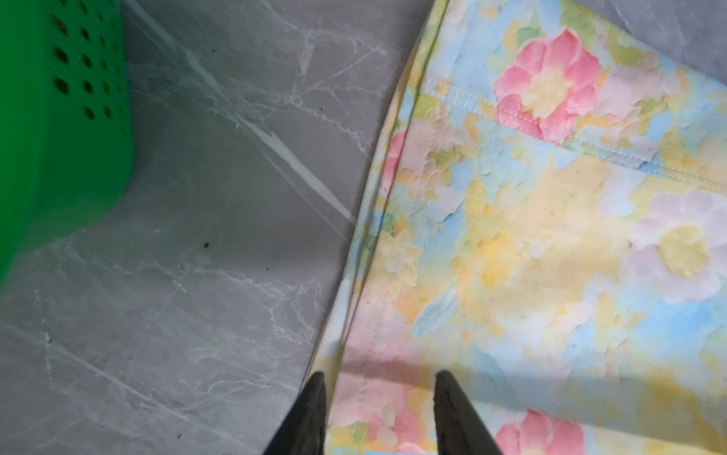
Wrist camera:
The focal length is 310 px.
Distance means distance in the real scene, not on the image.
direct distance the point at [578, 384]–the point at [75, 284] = 9.1 inches
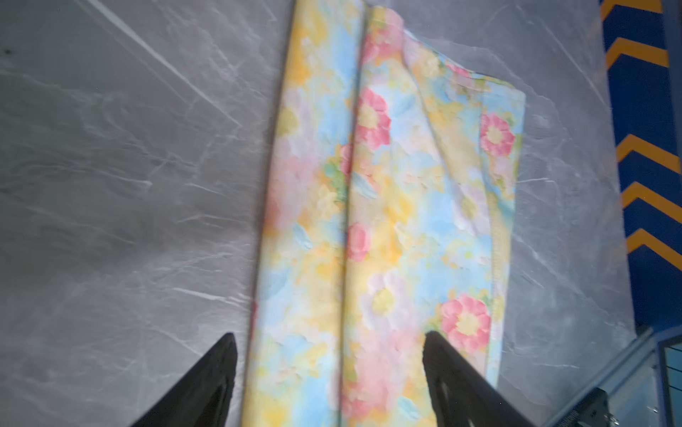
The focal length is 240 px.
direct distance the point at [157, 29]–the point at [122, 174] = 3.7 inches
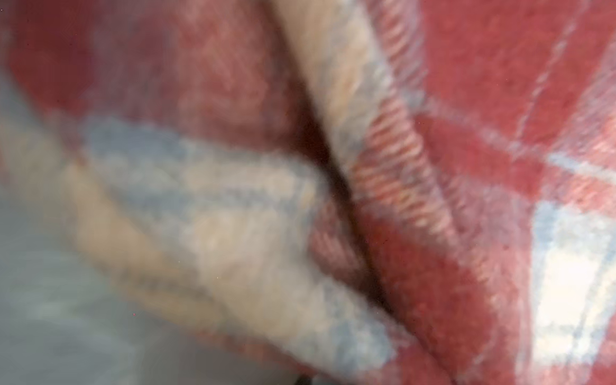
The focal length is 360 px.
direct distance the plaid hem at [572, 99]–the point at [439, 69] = 1.5 inches
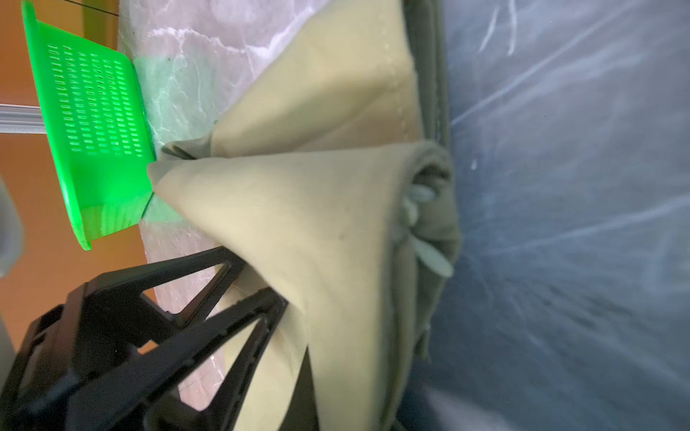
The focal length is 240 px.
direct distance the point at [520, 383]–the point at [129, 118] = 18.3 inches
